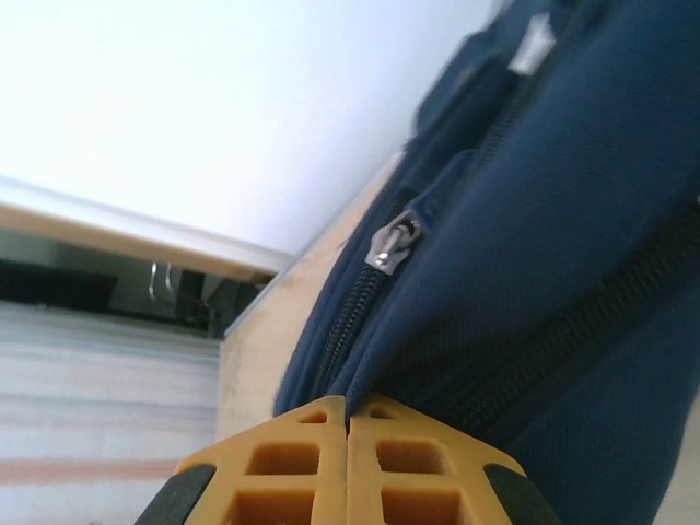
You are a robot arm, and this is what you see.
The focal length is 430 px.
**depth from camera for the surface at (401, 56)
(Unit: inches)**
It's roughly 20.1 in from the lens.

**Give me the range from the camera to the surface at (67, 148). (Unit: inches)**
Roughly 21.9 in from the viewpoint.

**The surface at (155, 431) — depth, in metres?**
That's 0.829 m.

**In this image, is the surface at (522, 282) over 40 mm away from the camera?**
Yes

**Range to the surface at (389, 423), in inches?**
It's 3.0 in away.

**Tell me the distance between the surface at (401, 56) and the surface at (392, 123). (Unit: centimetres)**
Approximately 9.8 cm.

